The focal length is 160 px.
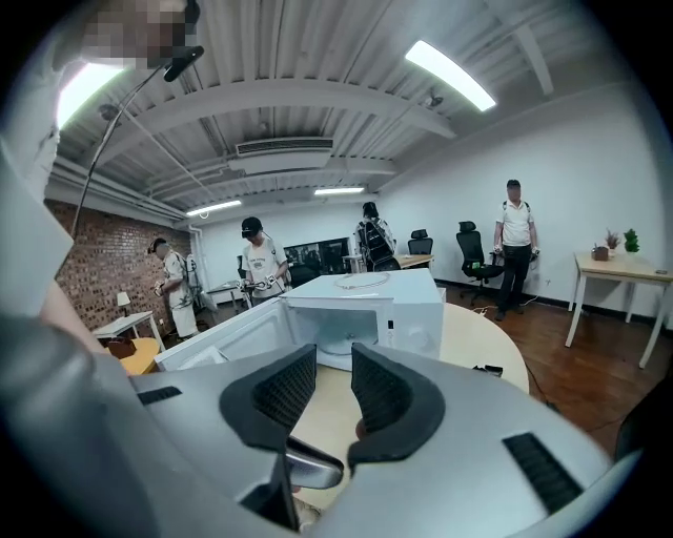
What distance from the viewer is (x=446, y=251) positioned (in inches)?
106.37

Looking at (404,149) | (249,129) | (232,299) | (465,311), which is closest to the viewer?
(465,311)

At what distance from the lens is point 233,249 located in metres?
3.952

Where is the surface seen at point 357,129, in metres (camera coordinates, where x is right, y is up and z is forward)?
(0.368, 2.260, 2.125)

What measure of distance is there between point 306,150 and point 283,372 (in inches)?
110.54

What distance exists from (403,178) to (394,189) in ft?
1.288

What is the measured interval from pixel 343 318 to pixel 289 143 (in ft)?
7.982

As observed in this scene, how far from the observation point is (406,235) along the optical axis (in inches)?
143.63

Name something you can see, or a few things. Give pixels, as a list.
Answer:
- thin ring (363,280)

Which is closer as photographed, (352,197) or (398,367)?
(398,367)

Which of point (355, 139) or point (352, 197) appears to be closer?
point (355, 139)

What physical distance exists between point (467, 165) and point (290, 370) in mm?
3274

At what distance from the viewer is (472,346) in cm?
39.9

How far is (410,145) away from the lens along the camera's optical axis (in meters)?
2.627

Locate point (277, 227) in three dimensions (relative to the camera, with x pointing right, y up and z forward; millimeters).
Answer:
(-1596, 1091, 4193)

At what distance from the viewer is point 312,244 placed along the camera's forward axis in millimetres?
4509

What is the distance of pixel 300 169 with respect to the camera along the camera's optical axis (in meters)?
2.730

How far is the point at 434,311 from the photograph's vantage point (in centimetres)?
26.1
